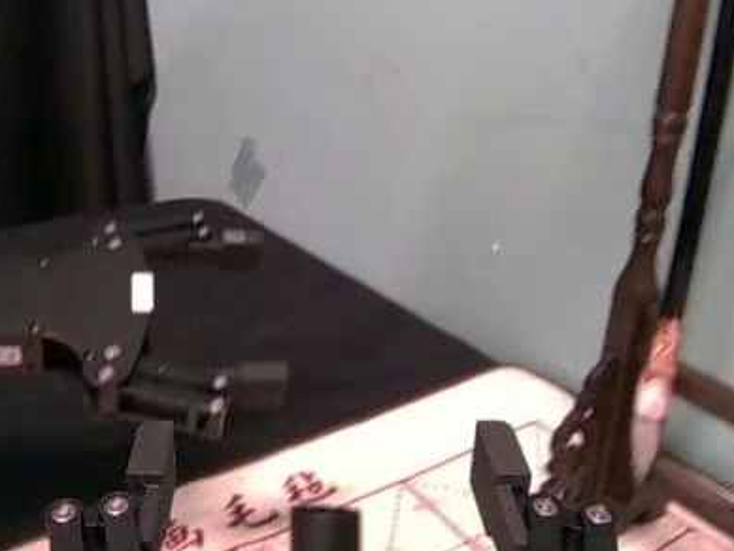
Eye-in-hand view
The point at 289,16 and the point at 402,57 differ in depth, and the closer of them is the point at 402,57.
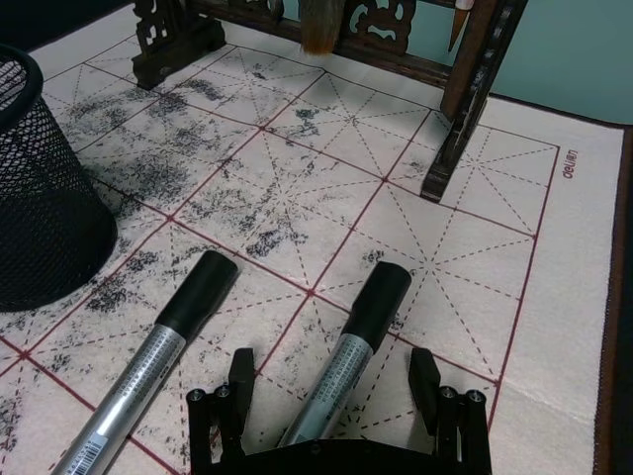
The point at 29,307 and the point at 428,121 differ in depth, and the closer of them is the point at 29,307.
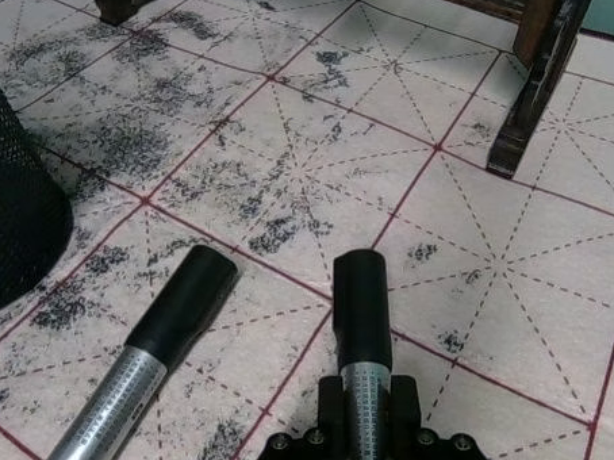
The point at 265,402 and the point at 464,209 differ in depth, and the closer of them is the point at 265,402.
